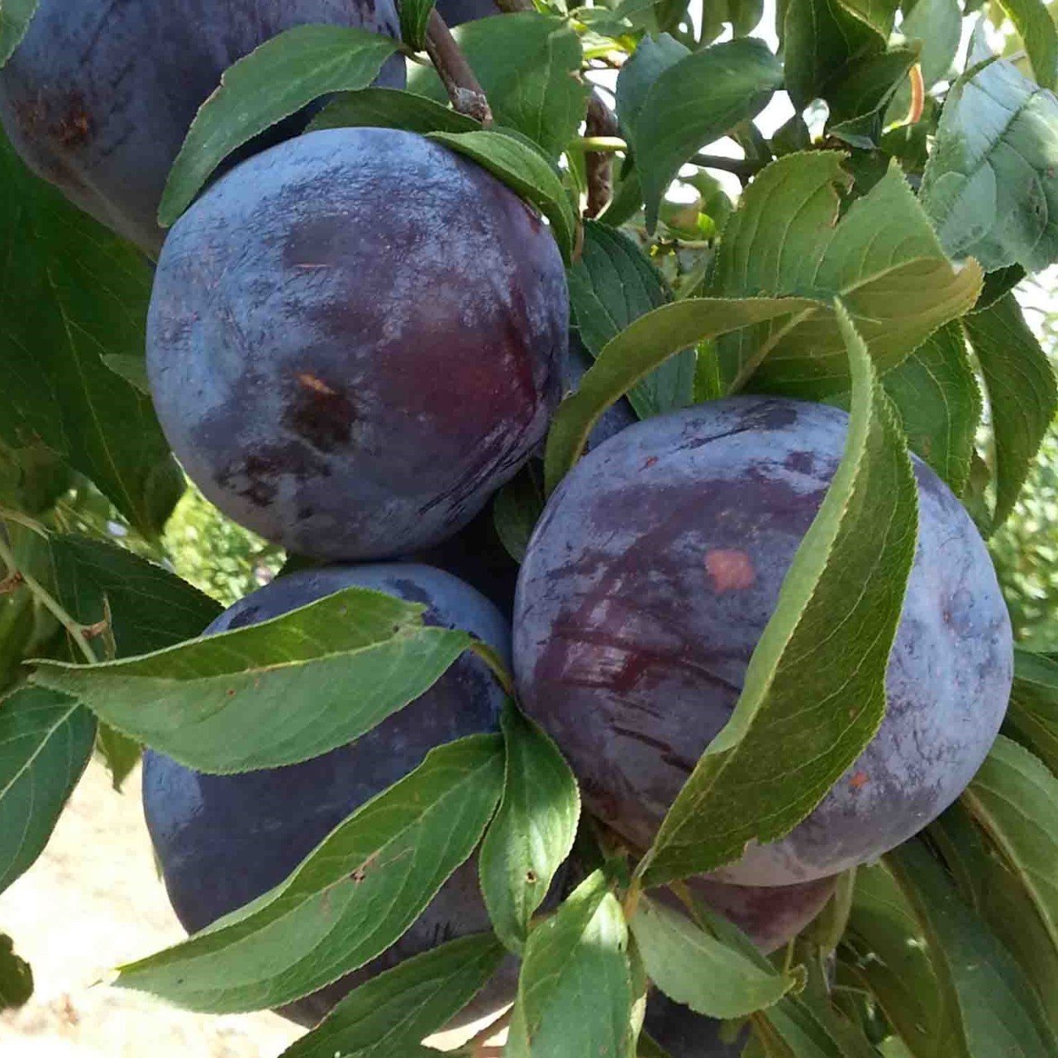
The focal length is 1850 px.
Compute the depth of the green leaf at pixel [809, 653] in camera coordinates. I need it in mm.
Close to 194mm.
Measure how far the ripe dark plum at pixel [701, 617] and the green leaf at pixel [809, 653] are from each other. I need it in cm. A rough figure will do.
~3cm
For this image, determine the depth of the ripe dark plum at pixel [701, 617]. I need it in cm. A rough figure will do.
The depth is 22cm.
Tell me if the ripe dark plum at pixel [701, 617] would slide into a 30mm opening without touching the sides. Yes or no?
No
